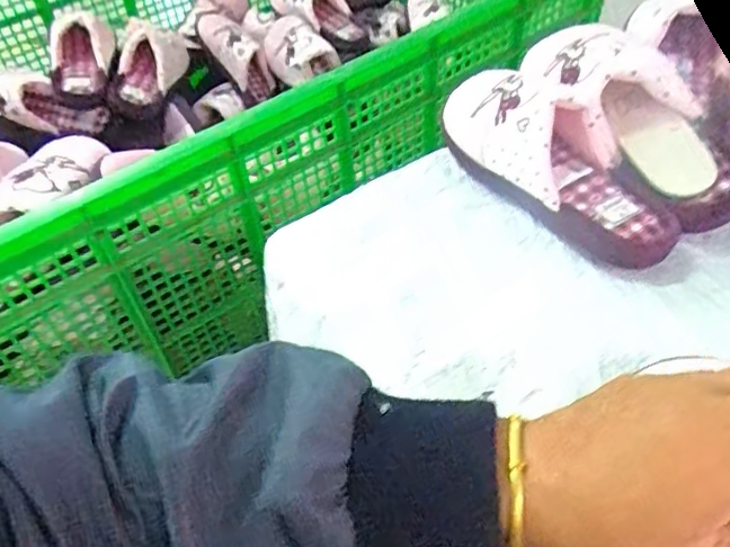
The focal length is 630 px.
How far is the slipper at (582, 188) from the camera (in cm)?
51.8
